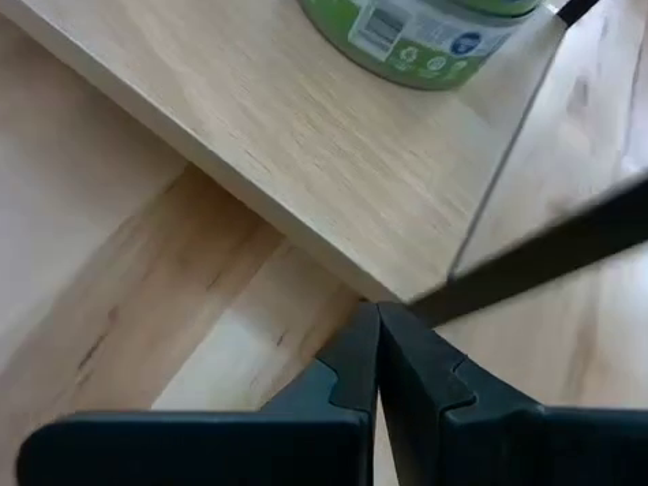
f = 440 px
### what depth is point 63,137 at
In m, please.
0.146 metres.

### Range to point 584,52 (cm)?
31.4 centimetres.

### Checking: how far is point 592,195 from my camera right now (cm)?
24.5 centimetres.

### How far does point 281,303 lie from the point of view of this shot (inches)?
5.9 inches.

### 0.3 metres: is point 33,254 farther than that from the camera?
No.

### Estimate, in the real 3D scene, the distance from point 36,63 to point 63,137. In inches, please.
1.2 inches.

